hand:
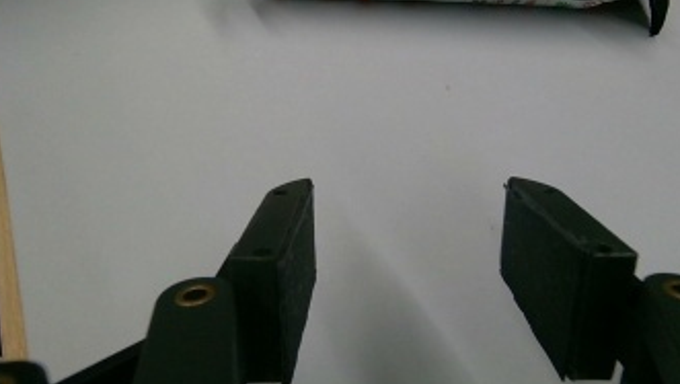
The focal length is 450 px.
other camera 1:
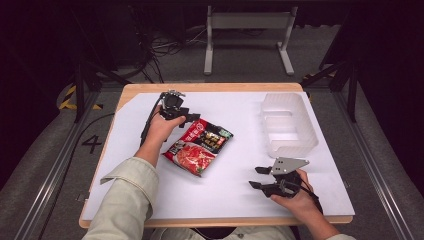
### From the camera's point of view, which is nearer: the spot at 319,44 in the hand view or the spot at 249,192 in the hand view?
the spot at 249,192 in the hand view

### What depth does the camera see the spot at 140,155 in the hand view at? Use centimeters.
17.6 centimetres

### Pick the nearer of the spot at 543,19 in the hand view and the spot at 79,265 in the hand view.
the spot at 79,265 in the hand view

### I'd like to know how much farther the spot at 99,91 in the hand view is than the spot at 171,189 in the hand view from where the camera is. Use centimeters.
3.1 centimetres

